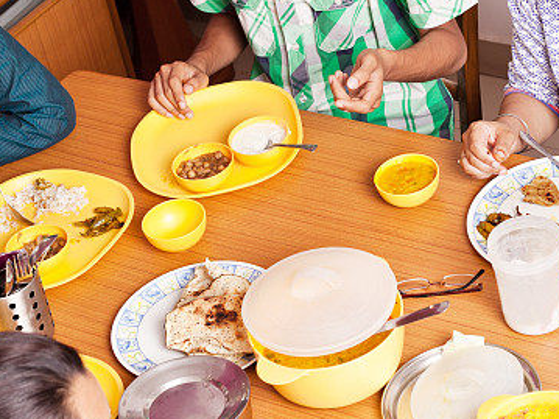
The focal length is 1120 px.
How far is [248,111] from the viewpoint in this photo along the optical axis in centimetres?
231

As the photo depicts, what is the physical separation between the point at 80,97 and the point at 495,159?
3.22 feet

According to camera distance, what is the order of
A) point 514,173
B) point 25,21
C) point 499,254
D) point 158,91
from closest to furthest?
point 499,254 < point 514,173 < point 158,91 < point 25,21

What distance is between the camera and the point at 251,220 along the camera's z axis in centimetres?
202

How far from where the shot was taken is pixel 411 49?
2351mm

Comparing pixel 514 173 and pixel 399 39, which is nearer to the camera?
pixel 514 173

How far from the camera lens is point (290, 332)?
1.58 m

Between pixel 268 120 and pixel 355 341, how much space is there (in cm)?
77

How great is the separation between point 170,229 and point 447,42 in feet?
2.51

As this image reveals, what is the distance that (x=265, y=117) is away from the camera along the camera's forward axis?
223cm

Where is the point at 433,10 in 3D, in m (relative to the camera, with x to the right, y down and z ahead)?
(0.33, -0.42, 2.34)

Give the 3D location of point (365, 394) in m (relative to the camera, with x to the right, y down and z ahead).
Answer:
(0.12, 0.27, 1.62)

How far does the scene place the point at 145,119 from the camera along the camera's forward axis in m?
2.32

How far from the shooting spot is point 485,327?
1690mm

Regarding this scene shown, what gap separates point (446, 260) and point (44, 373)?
2.37ft

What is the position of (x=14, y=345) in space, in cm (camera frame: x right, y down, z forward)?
(-31, 16, 137)

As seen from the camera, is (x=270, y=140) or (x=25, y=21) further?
(x=25, y=21)

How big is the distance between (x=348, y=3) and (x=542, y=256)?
3.26 ft

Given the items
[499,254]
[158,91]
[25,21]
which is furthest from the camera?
[25,21]

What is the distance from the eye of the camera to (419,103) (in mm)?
2533

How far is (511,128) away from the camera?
2113 mm

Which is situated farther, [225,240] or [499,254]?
[225,240]

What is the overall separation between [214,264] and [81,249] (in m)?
0.28
